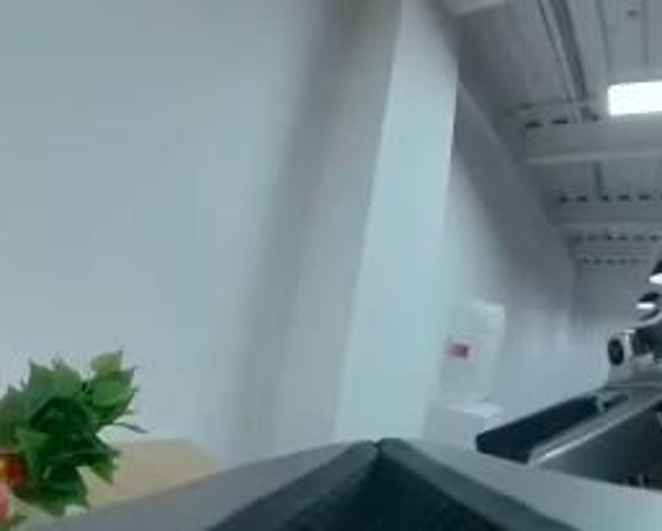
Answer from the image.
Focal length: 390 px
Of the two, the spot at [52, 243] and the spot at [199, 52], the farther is the spot at [199, 52].
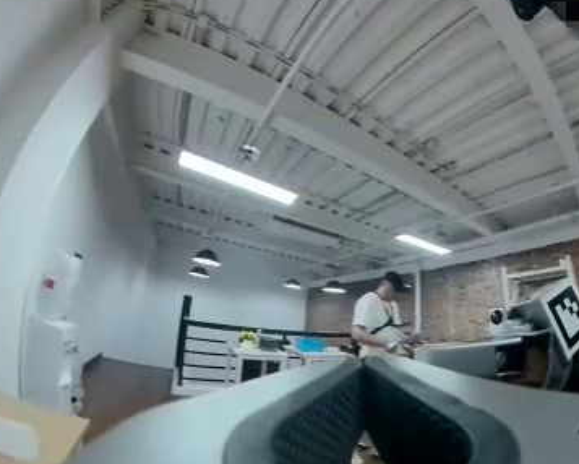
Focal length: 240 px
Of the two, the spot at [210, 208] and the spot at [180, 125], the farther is the spot at [210, 208].
